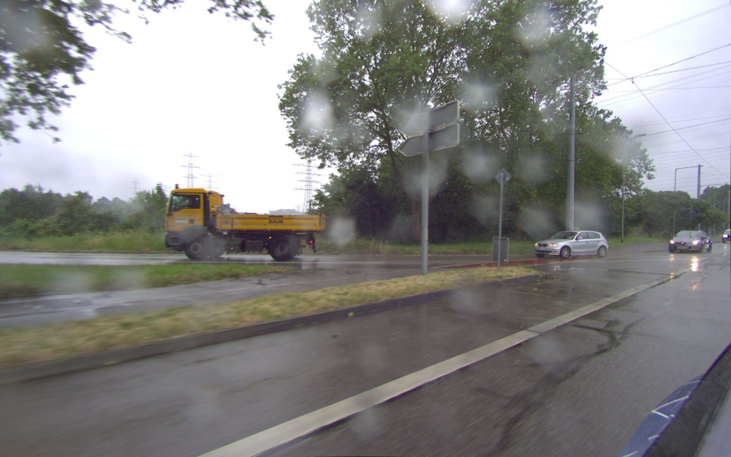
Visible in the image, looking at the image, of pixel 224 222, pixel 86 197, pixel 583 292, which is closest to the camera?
pixel 583 292

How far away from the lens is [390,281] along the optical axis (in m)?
8.88

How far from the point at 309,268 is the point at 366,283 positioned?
538cm

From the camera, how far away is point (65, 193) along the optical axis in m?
30.2

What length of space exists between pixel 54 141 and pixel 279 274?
24.7 feet

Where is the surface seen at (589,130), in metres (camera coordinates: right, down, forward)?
(16.33, -6.44, 27.01)

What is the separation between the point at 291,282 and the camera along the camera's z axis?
9355 mm

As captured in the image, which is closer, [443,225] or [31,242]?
[31,242]

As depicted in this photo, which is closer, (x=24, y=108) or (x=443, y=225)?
(x=24, y=108)

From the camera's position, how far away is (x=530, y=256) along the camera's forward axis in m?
19.6

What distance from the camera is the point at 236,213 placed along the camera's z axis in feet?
54.2

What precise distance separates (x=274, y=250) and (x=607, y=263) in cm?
1399

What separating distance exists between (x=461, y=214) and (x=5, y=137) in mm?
25238

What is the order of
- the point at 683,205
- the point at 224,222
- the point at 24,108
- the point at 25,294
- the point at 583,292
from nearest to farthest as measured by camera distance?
the point at 25,294, the point at 583,292, the point at 24,108, the point at 224,222, the point at 683,205

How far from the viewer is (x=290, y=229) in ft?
53.2

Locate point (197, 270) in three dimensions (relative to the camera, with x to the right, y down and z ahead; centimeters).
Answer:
(-457, 126, 1056)

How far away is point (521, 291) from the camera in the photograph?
28.6 ft

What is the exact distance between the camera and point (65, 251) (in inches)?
831

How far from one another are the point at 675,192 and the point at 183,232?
50442 millimetres

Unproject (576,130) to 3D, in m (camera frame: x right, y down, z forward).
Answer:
(15.43, -6.44, 26.97)

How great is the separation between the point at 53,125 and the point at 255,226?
7317 mm

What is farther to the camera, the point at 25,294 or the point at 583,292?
the point at 583,292

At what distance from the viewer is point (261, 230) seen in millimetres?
16665
